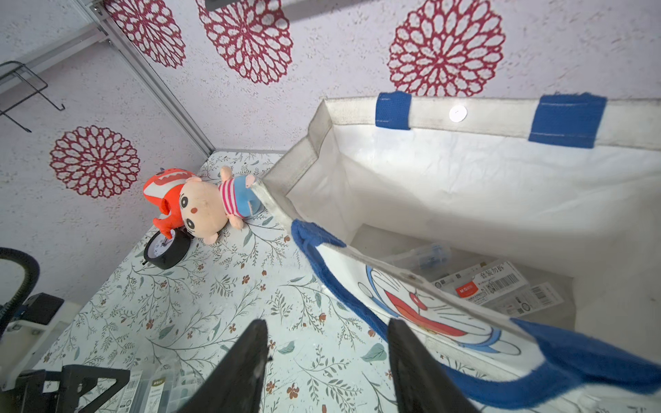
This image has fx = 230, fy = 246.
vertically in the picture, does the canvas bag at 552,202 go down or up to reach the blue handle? Down.
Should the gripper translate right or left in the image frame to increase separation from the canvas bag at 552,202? Left.
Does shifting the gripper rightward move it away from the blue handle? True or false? False.
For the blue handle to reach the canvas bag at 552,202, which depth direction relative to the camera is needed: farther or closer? Farther.
